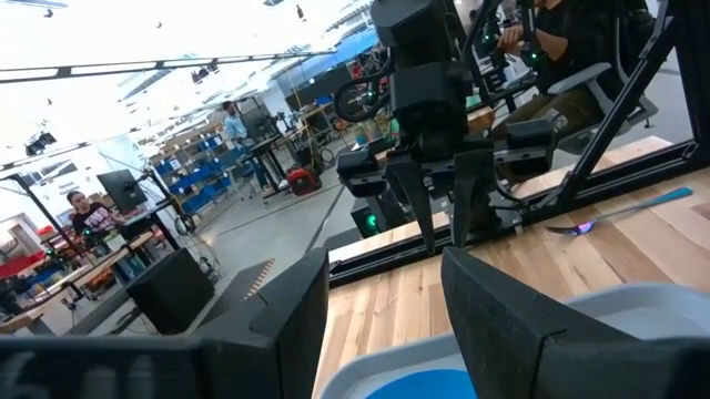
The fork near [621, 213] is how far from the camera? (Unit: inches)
22.0 in.
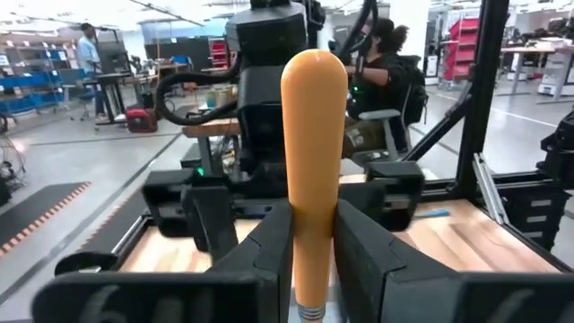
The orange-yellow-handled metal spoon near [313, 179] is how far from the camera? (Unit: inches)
3.7 in.
